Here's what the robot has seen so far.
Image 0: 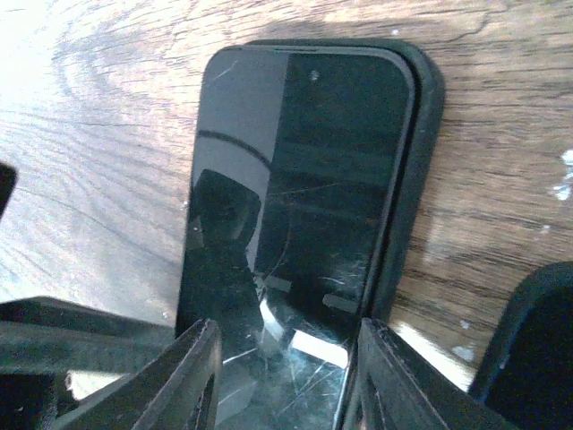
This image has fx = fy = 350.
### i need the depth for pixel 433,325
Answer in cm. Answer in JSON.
{"answer_cm": 9.9}

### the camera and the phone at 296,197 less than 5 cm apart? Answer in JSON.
{"answer": false}

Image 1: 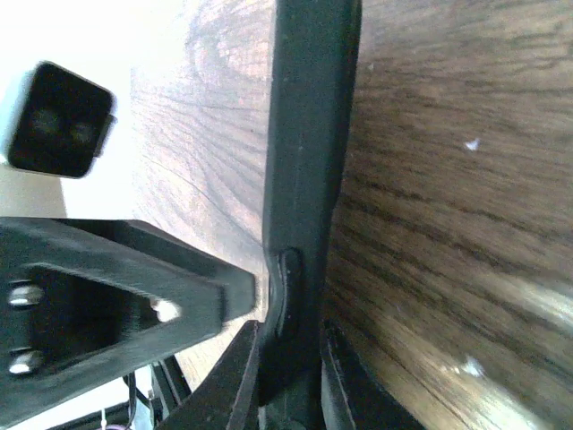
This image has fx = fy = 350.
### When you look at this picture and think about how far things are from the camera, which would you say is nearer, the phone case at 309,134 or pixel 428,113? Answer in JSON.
{"answer": "phone case at 309,134"}

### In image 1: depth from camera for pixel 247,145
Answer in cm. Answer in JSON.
{"answer_cm": 18.3}

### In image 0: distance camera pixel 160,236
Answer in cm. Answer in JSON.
{"answer_cm": 17.7}

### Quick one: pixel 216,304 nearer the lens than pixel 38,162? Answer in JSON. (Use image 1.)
{"answer": true}

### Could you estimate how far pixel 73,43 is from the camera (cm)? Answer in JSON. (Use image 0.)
{"answer_cm": 21.4}

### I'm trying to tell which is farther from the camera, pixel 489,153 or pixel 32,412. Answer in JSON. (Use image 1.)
{"answer": "pixel 32,412"}

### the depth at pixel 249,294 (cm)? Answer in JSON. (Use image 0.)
{"answer_cm": 11.6}

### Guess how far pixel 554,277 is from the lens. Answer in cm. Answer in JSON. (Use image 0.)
{"answer_cm": 7.3}

